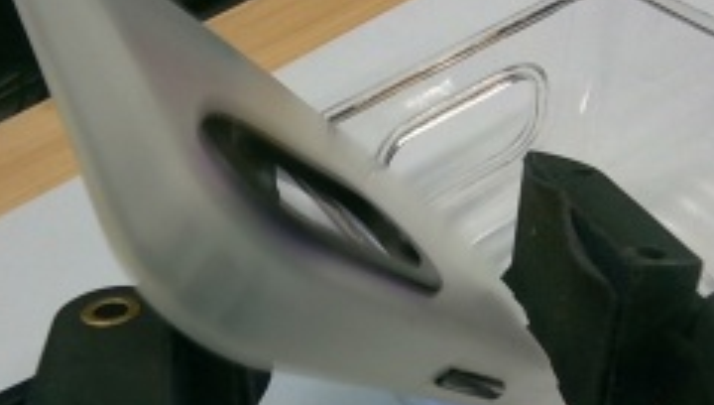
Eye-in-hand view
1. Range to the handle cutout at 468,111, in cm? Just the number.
25.3
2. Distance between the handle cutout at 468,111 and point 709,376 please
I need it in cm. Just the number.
18.7
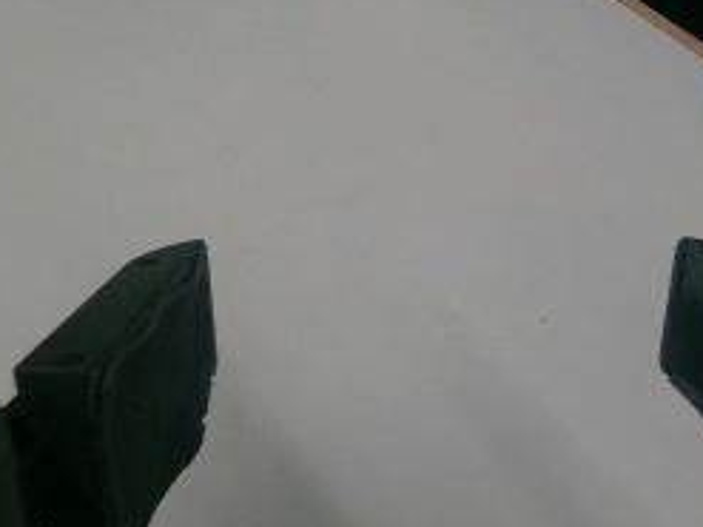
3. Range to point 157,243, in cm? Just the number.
17.5
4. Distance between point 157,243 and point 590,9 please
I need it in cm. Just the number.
34.2
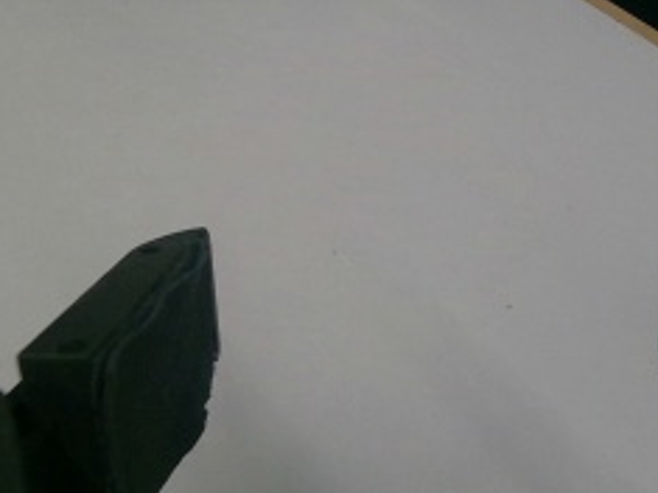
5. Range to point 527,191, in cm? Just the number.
24.0
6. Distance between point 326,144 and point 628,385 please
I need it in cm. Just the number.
13.5
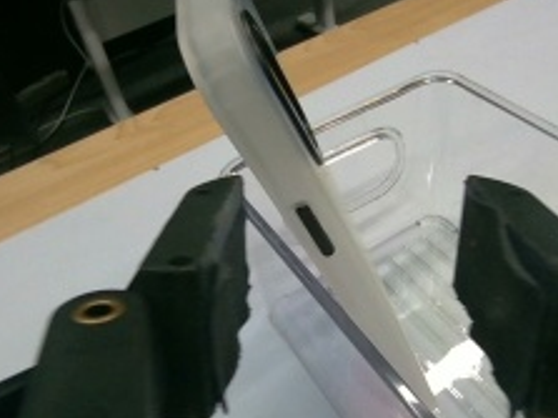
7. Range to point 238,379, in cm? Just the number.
20.5
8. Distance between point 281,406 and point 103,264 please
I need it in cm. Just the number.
12.1
